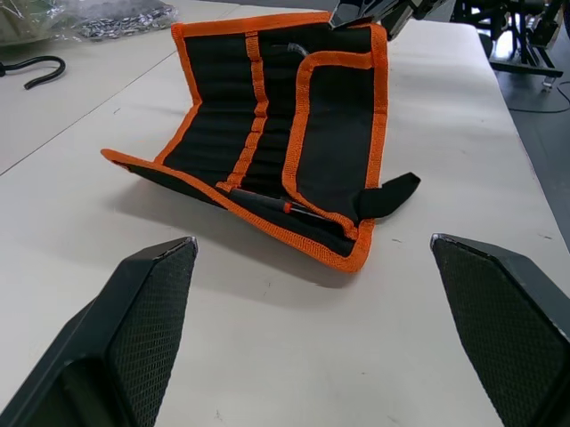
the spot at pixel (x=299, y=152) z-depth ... 24.7 centimeters
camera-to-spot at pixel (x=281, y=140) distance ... 26.4 centimeters
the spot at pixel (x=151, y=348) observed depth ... 7.0 centimeters
